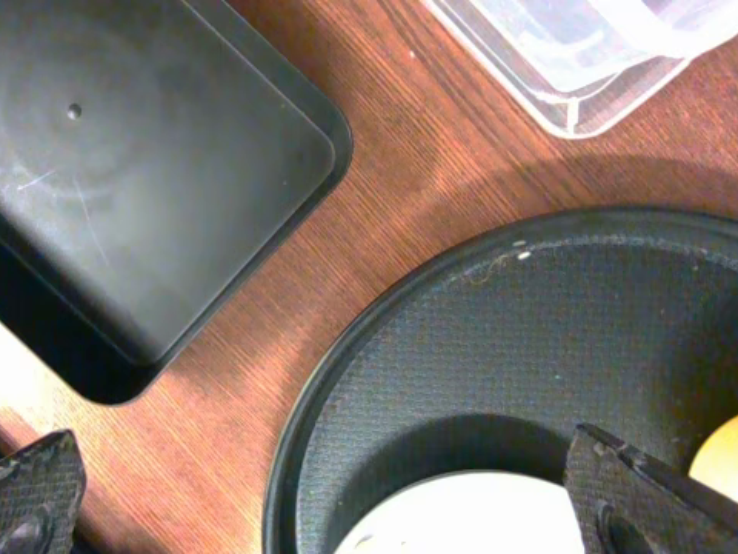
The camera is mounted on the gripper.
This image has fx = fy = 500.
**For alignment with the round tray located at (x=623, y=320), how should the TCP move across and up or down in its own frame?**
To center the round tray located at (x=623, y=320) on the tool axis, the gripper moves 15.6cm to the right and 6.4cm down.

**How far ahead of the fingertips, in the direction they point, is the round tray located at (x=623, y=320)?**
The forward distance from the fingertips along the approach axis to the round tray located at (x=623, y=320) is 15.6cm.

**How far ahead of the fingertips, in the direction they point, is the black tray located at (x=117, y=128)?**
The forward distance from the fingertips along the approach axis to the black tray located at (x=117, y=128) is 20.7cm.

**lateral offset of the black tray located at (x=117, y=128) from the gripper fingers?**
Laterally, the black tray located at (x=117, y=128) lies away from the gripper tips by 11.5cm to the left.

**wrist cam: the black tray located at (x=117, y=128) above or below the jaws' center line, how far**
In the tool frame, the up-or-down offset from the tool line to the black tray located at (x=117, y=128) is 2.7cm up.

